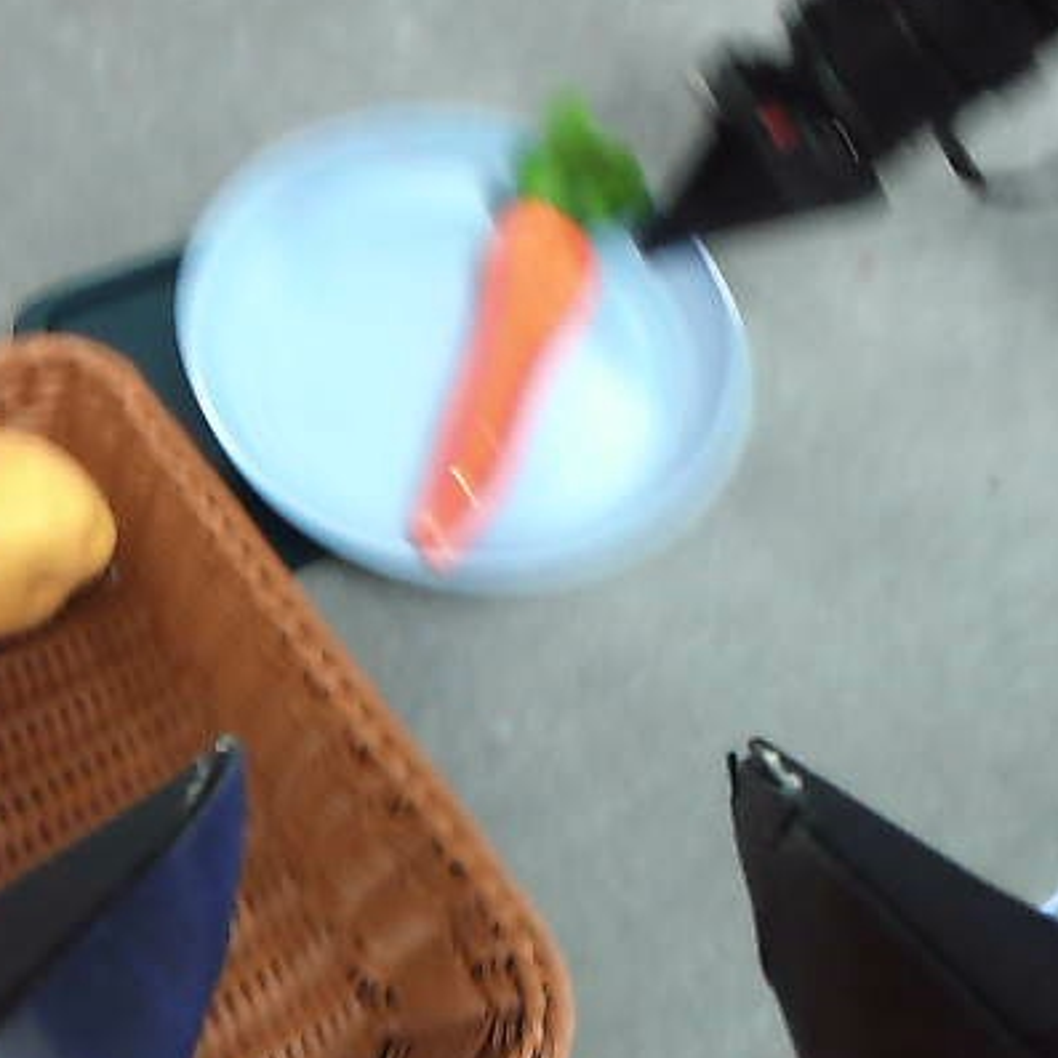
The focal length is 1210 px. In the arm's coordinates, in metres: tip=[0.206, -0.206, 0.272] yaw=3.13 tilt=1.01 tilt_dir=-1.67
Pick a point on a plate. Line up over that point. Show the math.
Plate: pixel (318, 299)
Spot straight below the gripper: below the image
Error right in the image ≈ -0.044 m
Error up in the image ≈ 0.338 m
Image right, in the arm's axes = (cos(yaw), sin(yaw)) = (cos(3.13), sin(3.13)) = (-1.000, 0.012)
Image up, in the arm's axes = (-sin(yaw), cos(yaw)) = (-0.012, -1.000)
Move = error right × image right + error up × image up = -0.044 × (-1.000, 0.012) + 0.338 × (-0.012, -1.000) = (0.040, -0.339) m
New position = tip + move = (0.206, -0.206) + (0.040, -0.339) = (0.246, -0.545) m
Length of the move = √(0.040² + (-0.339)²) = 0.341 m
Lined up before moving (within 0.02 m)? 0.341 ≥ 0.02, so no
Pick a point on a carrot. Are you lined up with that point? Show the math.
Carrot: pixel (507, 379)
Spot straight below the gripper: below the image
Error right in the image ≈ 0.037 m
Error up in the image ≈ 0.287 m
Image right, in the arm's axes = (cos(yaw), sin(yaw)) = (cos(3.13), sin(3.13)) = (-1.000, 0.012)
Image up, in the arm's axes = (-sin(yaw), cos(yaw)) = (-0.012, -1.000)
Move = error right × image right + error up × image up = 0.037 × (-1.000, 0.012) + 0.287 × (-0.012, -1.000) = (-0.040, -0.287) m
New position = tip + move = (0.206, -0.206) + (-0.040, -0.287) = (0.166, -0.493) m
Length of the move = √((-0.040)² + (-0.287)²) = 0.290 m
Lined up (within 0.02 m)? 0.290 ≥ 0.02, so no
